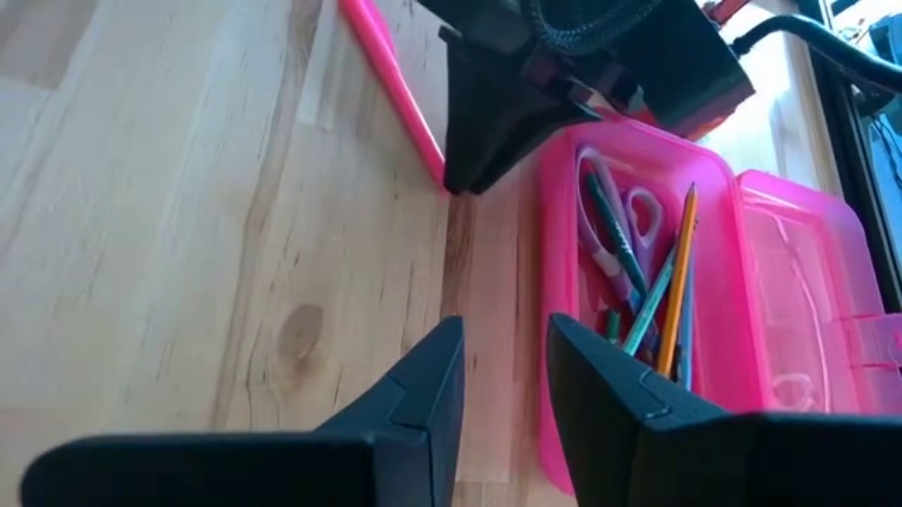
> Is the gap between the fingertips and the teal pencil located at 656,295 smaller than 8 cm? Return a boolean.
false
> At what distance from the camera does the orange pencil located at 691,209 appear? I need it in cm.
30.5 cm
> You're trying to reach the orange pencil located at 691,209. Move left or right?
right
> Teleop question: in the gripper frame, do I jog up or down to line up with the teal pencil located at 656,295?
down
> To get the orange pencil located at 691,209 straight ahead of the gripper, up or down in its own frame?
down
